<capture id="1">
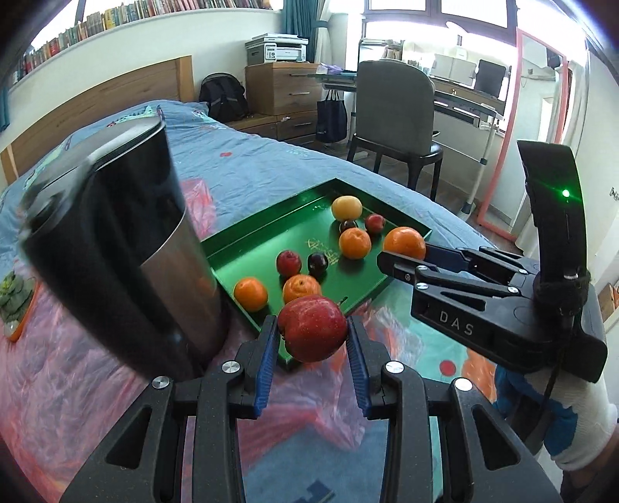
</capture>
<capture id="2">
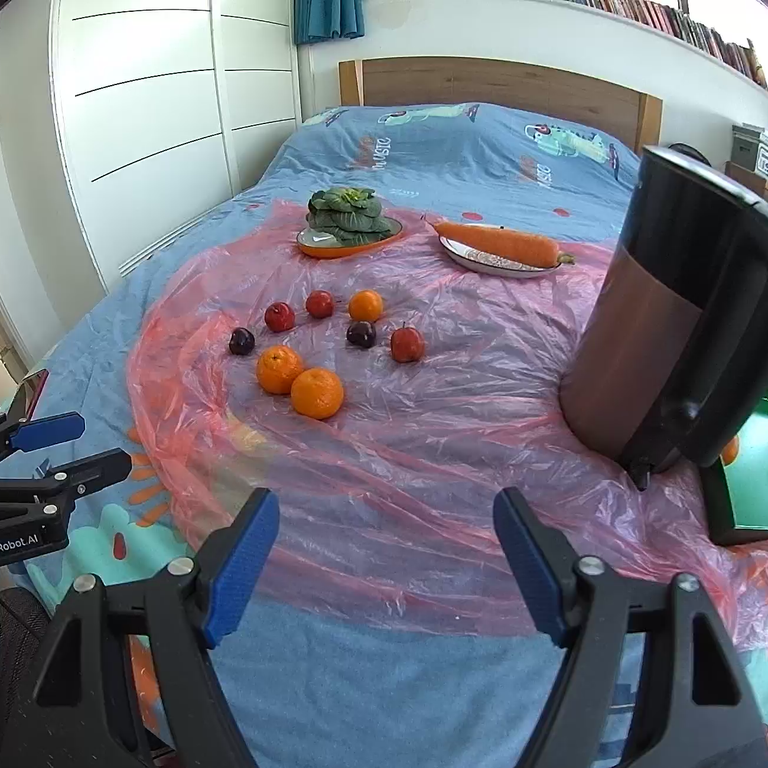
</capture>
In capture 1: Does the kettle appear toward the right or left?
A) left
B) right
A
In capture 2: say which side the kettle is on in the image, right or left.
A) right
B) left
A
